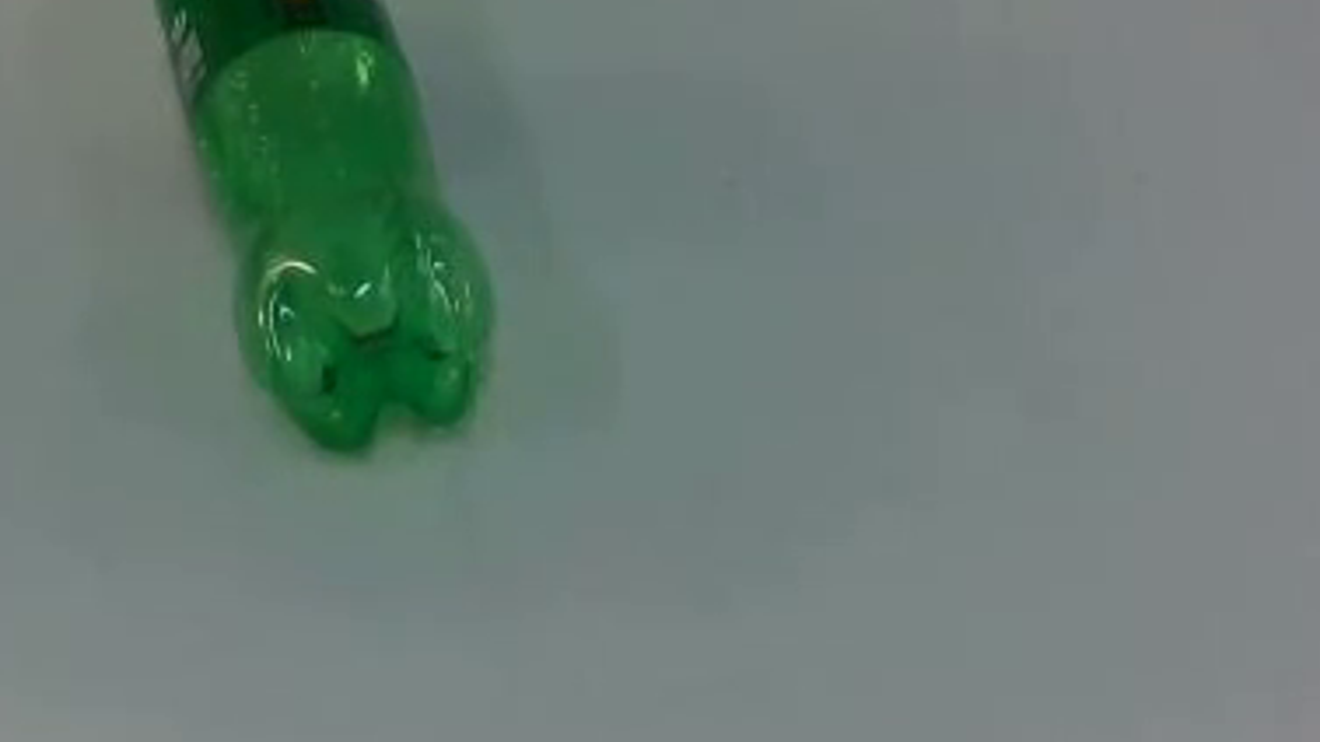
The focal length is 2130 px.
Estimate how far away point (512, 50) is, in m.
0.62
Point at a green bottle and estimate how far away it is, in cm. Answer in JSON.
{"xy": [362, 292], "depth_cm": 48.7}
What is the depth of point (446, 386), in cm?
50.2
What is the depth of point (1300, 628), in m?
0.47
